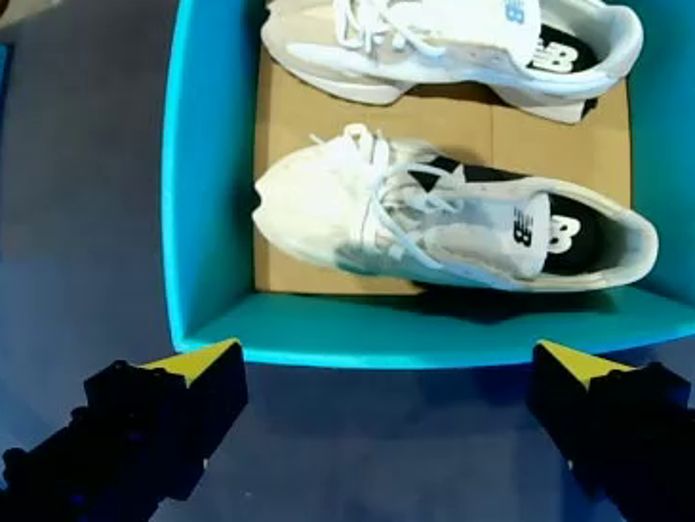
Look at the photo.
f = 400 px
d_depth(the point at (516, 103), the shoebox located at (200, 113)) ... 2.6 inches.
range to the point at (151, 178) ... 14.0 inches.
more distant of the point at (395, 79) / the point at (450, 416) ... The point at (450, 416).
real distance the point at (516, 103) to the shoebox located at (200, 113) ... 9.8 inches.
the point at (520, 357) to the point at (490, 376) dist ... 6.4 inches.
